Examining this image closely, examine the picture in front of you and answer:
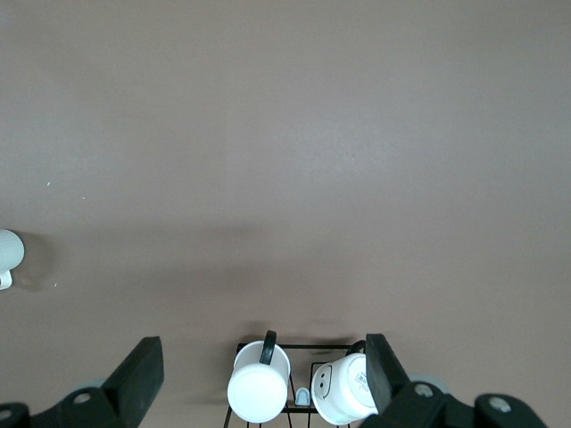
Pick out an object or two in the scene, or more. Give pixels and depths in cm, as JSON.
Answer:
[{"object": "cup", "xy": [6, 253], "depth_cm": 57.6}]

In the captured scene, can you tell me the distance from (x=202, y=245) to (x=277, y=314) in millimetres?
186

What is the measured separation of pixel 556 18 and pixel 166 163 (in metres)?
0.70

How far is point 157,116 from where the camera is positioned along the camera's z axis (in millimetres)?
594

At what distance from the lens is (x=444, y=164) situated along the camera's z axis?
60.2 cm

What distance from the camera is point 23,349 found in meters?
0.64

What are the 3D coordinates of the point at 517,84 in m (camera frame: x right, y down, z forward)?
(0.393, -0.225, 0.586)

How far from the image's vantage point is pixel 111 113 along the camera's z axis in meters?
0.59

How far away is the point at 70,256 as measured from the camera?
623mm

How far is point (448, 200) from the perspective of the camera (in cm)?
61.0

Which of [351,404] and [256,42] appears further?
[256,42]

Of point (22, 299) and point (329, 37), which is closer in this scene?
point (329, 37)

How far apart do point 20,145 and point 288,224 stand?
19.27 inches

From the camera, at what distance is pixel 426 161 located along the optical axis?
60.2 cm

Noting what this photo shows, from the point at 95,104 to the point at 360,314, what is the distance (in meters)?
0.60

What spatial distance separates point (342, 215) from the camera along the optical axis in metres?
0.61

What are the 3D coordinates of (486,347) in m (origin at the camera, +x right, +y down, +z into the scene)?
(0.372, 0.247, 0.640)

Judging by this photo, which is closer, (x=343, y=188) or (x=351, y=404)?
(x=351, y=404)
